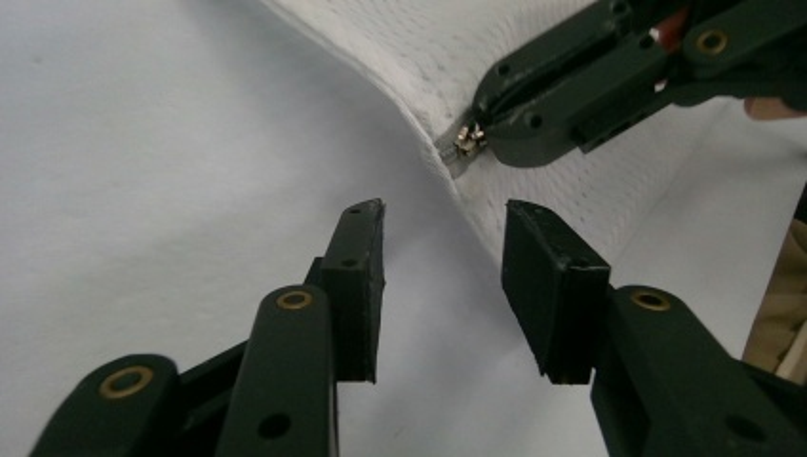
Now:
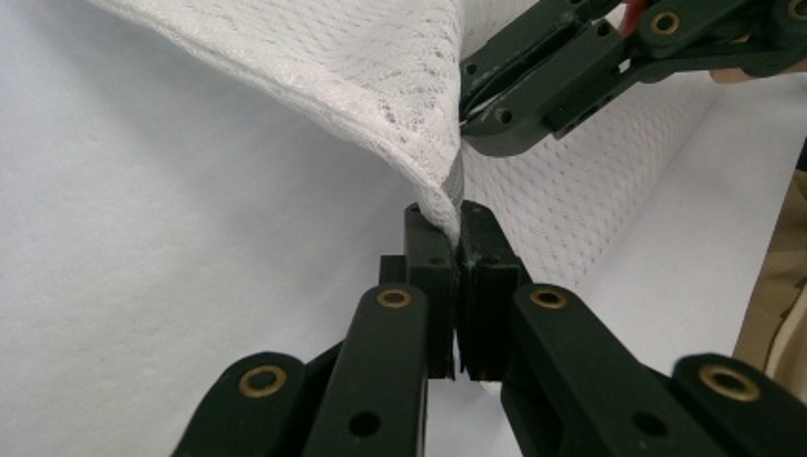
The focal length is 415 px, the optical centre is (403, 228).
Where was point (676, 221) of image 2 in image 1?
[682, 250]
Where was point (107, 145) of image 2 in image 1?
[186, 114]
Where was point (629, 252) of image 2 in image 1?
[638, 272]
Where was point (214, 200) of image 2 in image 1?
[272, 173]
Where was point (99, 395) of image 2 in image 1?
[156, 330]
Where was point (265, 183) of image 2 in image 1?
[318, 165]
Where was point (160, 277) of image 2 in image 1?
[220, 233]
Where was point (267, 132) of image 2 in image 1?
[324, 121]
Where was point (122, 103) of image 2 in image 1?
[203, 80]
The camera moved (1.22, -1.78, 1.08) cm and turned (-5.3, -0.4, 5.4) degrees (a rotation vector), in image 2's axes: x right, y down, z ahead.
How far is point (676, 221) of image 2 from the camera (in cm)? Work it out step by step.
Match in image 1: (682, 250)
Lens distortion: small
Without the rotation = (682, 250) rotated by (5.3, 0.4, -5.4) degrees = (686, 185)
Parallax in y = 185 - 221 = -36 px
Pixels from centre = 185 - 228 = -43 px
Depth = (focal length · move down - pixels from centre · move ahead) / parallax = (415 · (-1.78) - (-43) · 1.08) / (-36) = (-738.7 - (-46.44)) / (-36) = -692.26 / (-36) = 19.2 cm
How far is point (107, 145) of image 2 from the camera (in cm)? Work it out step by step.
Match in image 1: (186, 114)
Lens distortion: small
Without the rotation = (186, 114) rotated by (5.3, 0.4, -5.4) degrees = (172, 94)
Parallax in x = 172 - 107 = 65 px
Pixels from centre = 172 - 403 = -231 px
Depth = (focal length · move right - pixels from centre · move ahead) / parallax = (415 · 1.22 - (-231) · 1.08) / 65 = (506.3 - (-249.48)) / 65 = 755.78 / 65 = 11.6 cm
